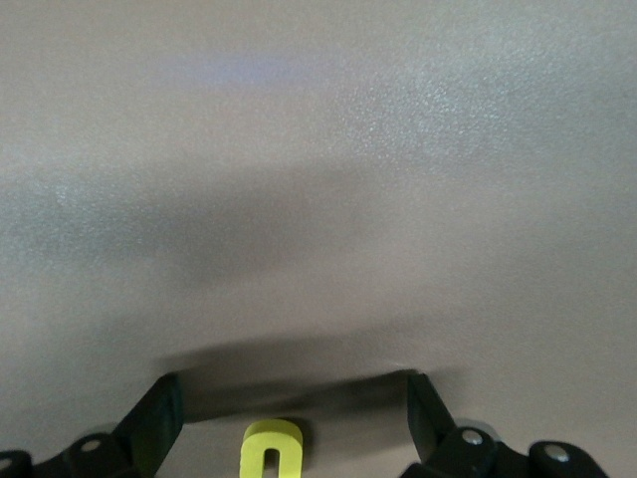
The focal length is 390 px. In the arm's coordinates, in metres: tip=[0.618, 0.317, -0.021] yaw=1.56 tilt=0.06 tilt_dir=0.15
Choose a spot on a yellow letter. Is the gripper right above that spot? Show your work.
Yellow letter: at (271, 450)
Where the gripper would land: (295, 380)
Error right in the picture ≈ -0.009 m
Error up in the picture ≈ -0.021 m
Picture right, in the arm's axes = (cos(yaw), sin(yaw)) = (cos(1.56), sin(1.56)) = (0.011, 1.000)
Picture up, in the arm's axes = (-sin(yaw), cos(yaw)) = (-1.000, 0.011)
Move = error right × picture right + error up × picture up = -0.009 × (0.011, 1.000) + (-0.021) × (-1.000, 0.011) = (0.021, -0.009) m
Target = tip + move = (0.618, 0.317) + (0.021, -0.009) = (0.639, 0.308) m
Length of the move = √(0.021² + (-0.009)²) = 0.023 m
Lined up (within 0.02 m)? 0.023 ≥ 0.02, so no
